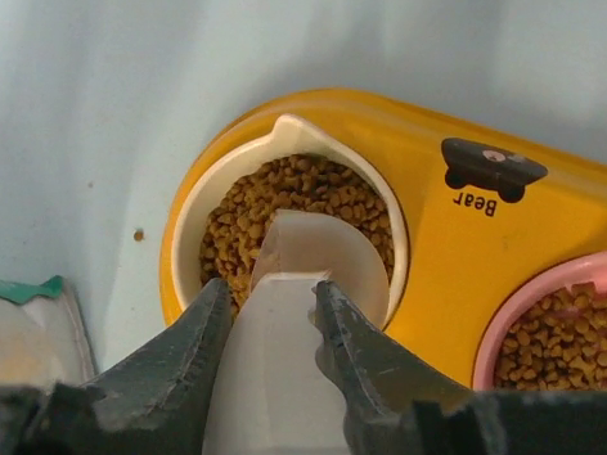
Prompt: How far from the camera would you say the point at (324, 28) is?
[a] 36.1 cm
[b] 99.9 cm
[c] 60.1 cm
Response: [a]

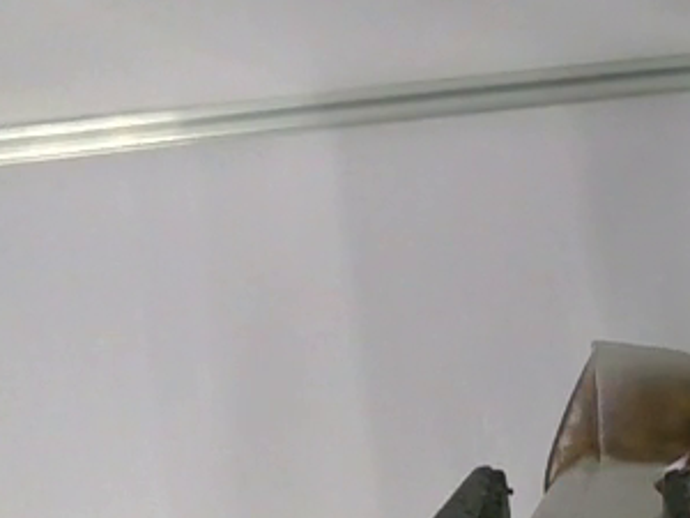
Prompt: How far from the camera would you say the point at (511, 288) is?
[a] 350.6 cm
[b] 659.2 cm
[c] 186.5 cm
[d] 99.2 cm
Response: [d]

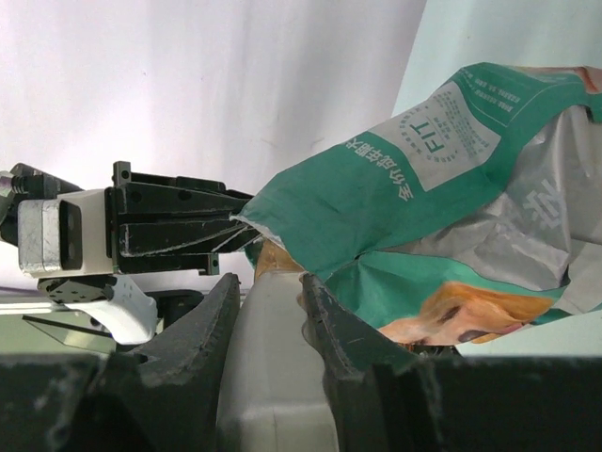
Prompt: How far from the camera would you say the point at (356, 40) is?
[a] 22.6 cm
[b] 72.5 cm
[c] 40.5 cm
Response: [b]

